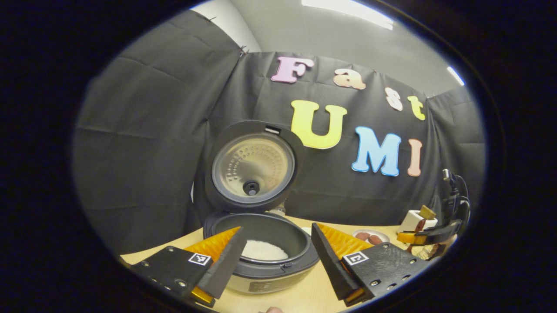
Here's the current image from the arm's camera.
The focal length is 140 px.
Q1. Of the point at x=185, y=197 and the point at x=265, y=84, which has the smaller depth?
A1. the point at x=185, y=197

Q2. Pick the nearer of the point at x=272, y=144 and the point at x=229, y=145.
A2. the point at x=229, y=145

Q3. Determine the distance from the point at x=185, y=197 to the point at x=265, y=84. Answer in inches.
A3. 39.2 inches

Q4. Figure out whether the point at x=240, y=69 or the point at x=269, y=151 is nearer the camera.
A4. the point at x=269, y=151

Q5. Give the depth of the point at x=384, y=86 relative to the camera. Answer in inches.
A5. 28.6 inches

